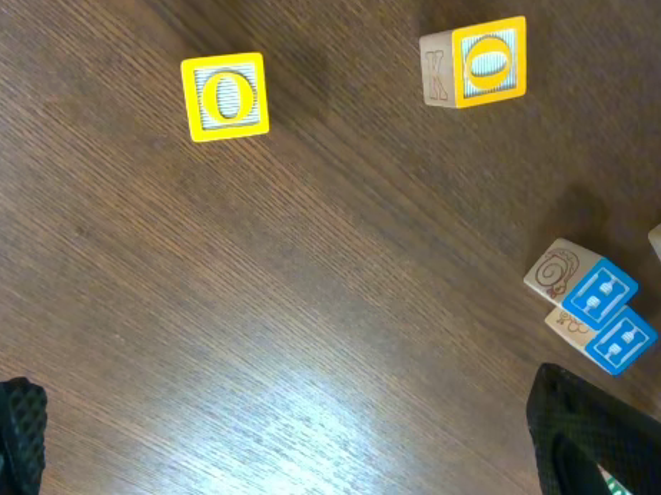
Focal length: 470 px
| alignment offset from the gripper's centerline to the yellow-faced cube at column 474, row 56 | Right 80 millimeters, up 57 millimeters |
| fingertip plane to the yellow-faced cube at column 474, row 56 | 124 millimeters |
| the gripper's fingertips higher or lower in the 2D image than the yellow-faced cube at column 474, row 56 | Lower |
